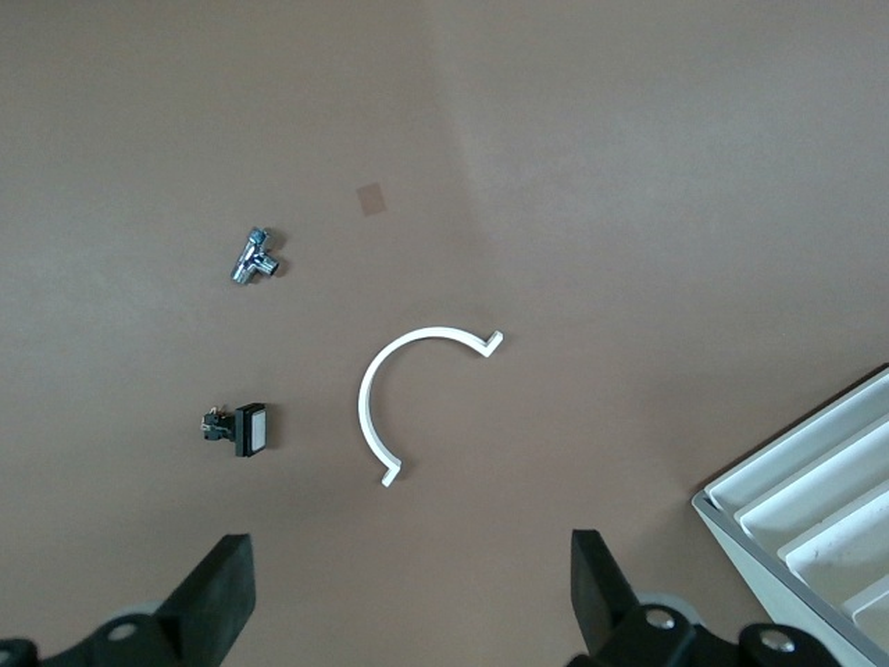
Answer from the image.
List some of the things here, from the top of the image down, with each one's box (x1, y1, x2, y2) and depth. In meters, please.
- white curved plastic part: [358, 327, 504, 488]; 0.552 m
- white compartment tray: [693, 365, 889, 666]; 0.497 m
- black electrical component: [201, 403, 267, 457]; 0.548 m

